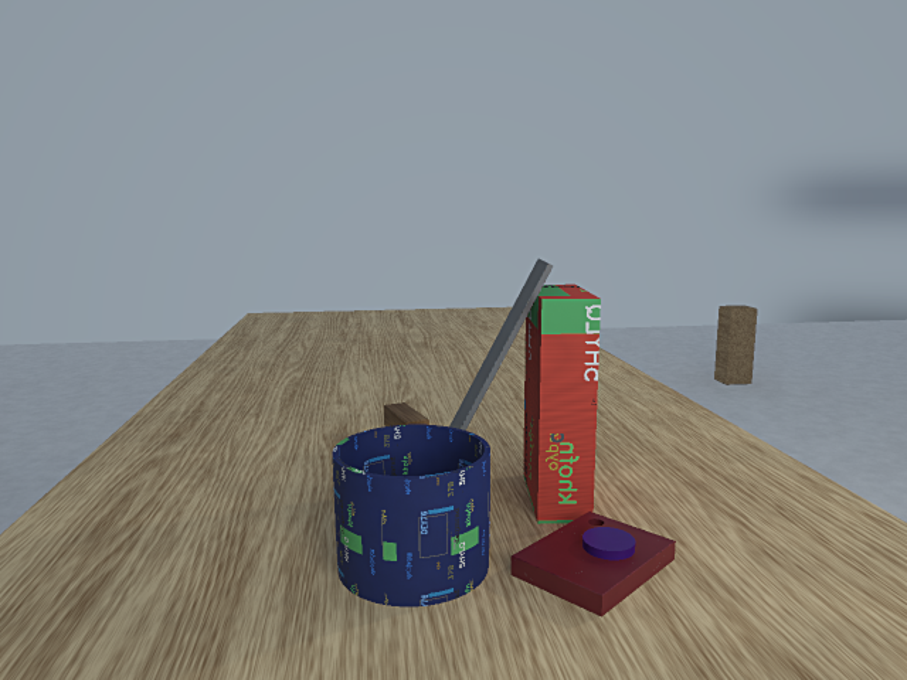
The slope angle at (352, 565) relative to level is 89 degrees.
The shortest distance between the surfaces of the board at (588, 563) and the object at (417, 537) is 1.6 cm.
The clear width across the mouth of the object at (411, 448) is 9.9 cm.
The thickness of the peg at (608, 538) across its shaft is 3.6 cm.
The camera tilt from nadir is 79 degrees.
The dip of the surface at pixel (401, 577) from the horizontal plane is 89 degrees.
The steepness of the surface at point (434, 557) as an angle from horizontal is 89 degrees.
